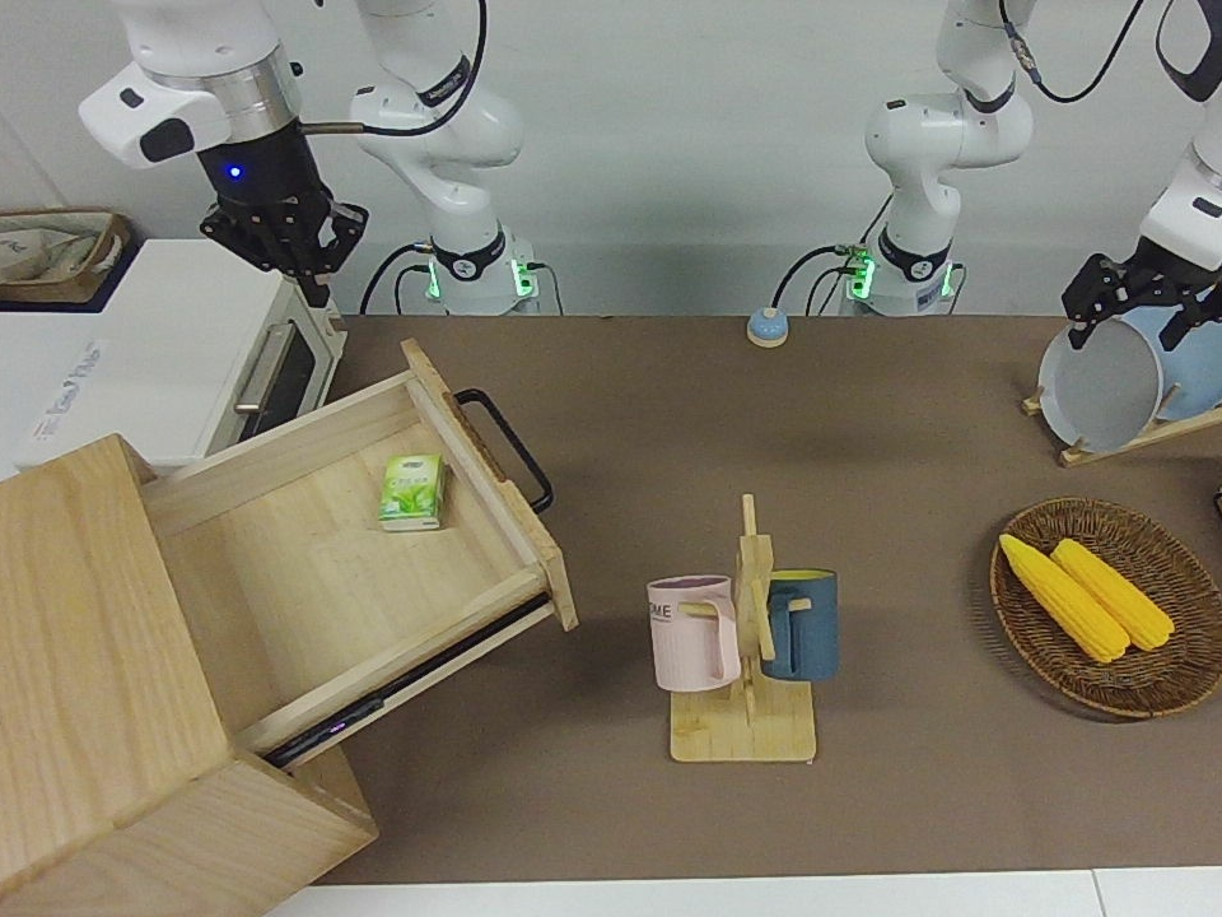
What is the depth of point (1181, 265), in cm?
64.6
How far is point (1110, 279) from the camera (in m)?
0.68
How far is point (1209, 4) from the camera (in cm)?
56.0
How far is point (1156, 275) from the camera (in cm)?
68.3
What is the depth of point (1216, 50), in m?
0.56
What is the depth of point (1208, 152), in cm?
58.2
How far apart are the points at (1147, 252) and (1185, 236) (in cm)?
8.9
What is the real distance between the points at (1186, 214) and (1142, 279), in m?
0.11
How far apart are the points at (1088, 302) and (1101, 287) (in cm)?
1.9
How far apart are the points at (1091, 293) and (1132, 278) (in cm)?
3.4
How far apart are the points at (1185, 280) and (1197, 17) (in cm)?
19.8
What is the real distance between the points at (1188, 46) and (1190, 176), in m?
0.09
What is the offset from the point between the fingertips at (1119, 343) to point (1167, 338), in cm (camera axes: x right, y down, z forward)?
4.4, -0.4, -0.7
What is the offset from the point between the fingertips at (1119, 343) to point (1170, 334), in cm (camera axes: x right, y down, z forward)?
4.3, -0.7, -1.3
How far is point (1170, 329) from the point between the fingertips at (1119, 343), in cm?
4.6
